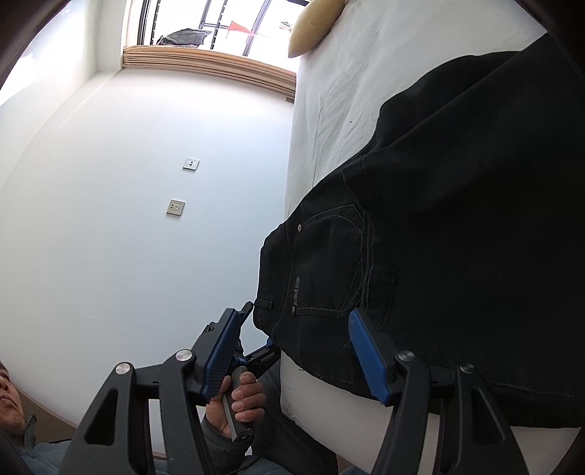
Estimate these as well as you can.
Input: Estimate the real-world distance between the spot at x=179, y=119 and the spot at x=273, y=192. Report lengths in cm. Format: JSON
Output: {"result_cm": 109.7}
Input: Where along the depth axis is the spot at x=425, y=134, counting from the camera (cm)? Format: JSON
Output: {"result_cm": 11.9}
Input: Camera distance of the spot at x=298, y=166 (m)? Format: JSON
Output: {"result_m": 0.573}
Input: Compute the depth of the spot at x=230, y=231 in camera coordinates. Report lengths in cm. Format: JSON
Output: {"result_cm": 141.0}
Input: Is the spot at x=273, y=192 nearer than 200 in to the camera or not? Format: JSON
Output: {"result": true}
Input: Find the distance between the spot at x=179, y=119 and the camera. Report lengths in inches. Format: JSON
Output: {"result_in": 60.4}
